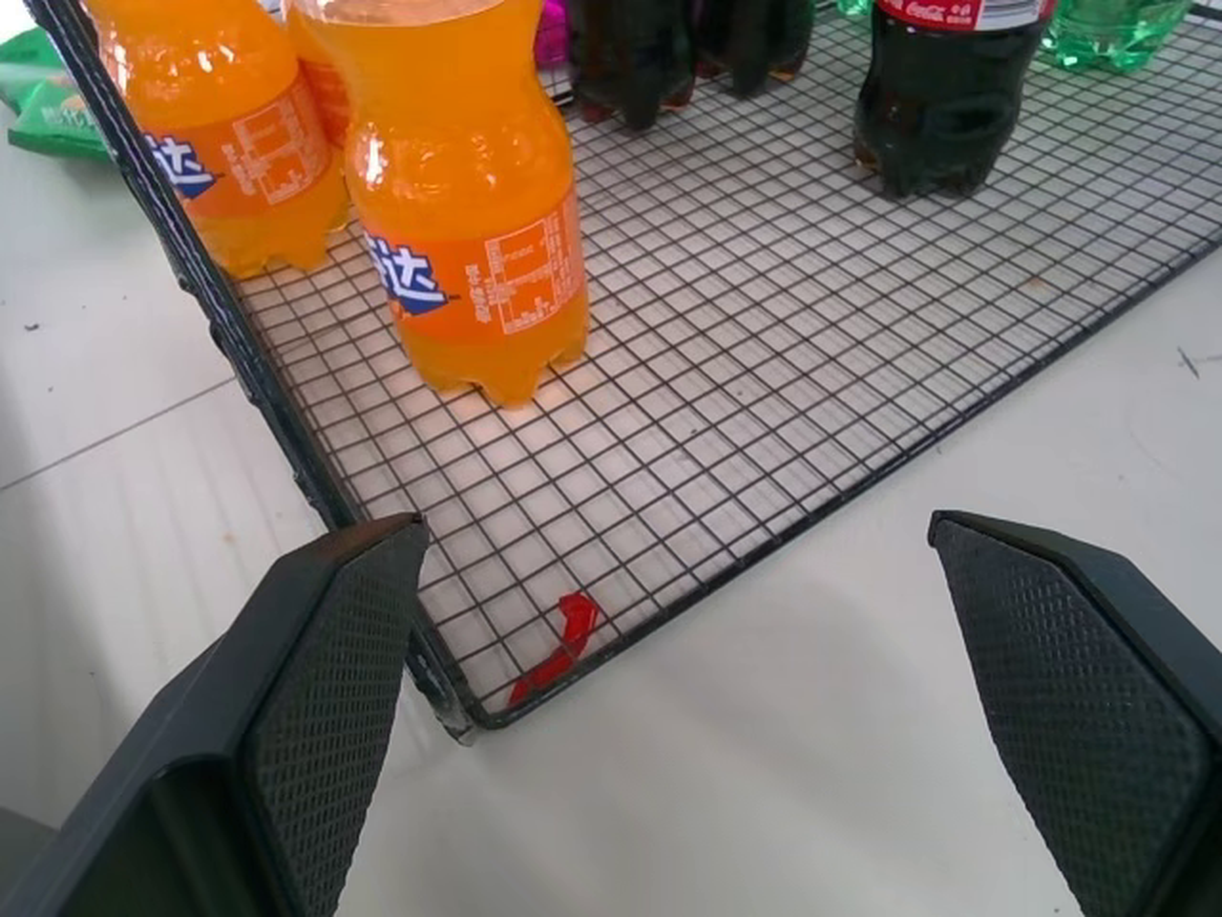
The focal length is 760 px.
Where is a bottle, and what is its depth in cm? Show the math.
Location: (461, 167)
Edges: (358, 212), (572, 170)
Apparent span = sqrt((572 - 358)^2 + (212 - 170)^2) = 218 px
True span ≈ 5.8 cm
Distance from the camera = focal length * true span / apparent span = 760 * 5.8 / 218 = 20.2 cm
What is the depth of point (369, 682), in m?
0.08
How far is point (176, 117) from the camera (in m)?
0.24
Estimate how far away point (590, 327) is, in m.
0.27
